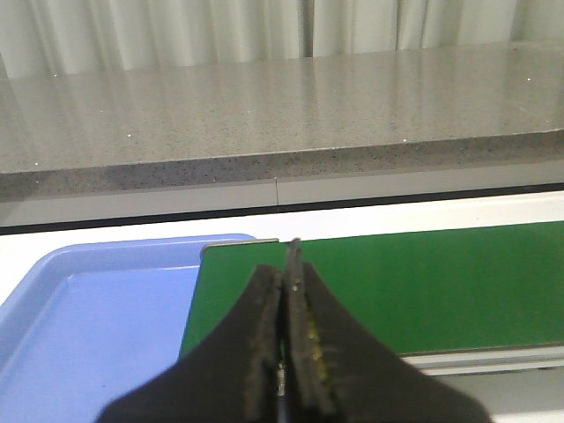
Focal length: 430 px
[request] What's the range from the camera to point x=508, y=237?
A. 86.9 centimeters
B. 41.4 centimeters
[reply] B
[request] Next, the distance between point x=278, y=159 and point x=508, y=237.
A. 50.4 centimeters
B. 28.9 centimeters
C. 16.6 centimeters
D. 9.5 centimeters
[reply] B
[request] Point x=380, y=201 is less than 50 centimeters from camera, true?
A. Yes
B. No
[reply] B
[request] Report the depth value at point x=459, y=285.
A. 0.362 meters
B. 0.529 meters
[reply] A
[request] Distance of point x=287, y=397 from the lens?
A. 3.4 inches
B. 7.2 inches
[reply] A
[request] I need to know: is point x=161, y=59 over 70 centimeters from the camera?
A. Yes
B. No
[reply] A
